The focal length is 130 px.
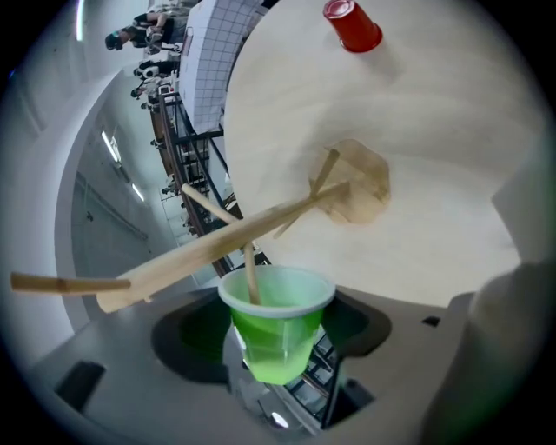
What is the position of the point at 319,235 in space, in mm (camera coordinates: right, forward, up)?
(109, 327, -33)

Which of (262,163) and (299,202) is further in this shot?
(262,163)

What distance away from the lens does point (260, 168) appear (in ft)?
1.325

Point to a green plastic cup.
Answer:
(276, 328)

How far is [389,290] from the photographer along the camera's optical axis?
22.0 centimetres

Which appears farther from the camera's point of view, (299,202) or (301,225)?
(301,225)

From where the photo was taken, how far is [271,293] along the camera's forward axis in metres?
0.101

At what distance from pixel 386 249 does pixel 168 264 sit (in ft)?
1.031

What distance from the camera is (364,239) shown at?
0.776 ft

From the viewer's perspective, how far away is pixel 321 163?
24.0cm

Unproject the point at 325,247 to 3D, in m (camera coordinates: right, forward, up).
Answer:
(0.127, 0.328, -0.065)

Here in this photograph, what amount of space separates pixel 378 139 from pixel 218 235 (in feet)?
0.816

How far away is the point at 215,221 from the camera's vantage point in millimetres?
5450

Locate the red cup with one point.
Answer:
[351, 24]

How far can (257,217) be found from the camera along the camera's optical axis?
12.2cm

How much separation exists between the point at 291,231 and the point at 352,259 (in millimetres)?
196

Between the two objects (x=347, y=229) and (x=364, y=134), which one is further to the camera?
(x=347, y=229)

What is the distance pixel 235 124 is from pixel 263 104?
0.596 ft

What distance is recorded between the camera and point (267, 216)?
126mm
